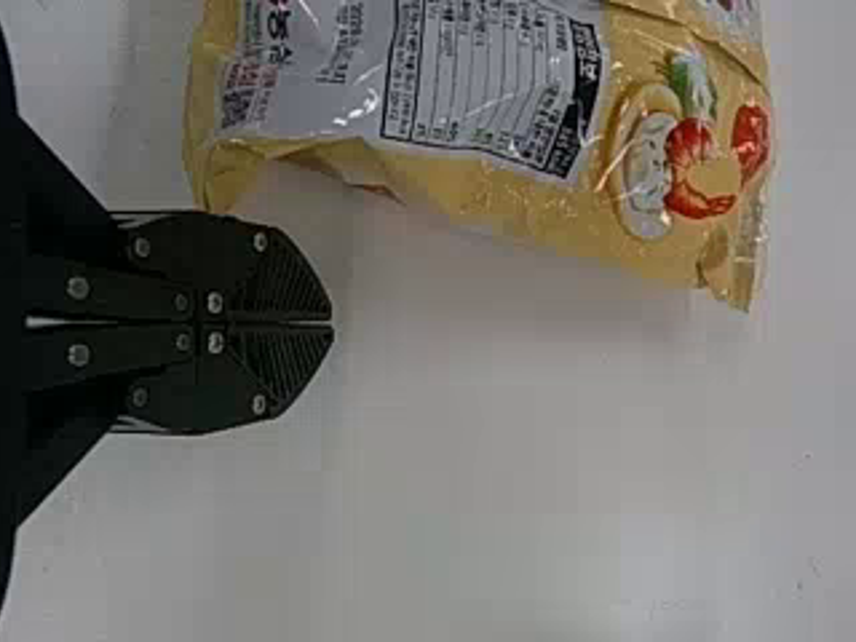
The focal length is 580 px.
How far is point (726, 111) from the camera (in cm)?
21.3
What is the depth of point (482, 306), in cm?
23.3
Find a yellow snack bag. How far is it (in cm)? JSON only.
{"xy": [560, 119], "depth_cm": 18.4}
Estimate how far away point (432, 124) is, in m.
0.17
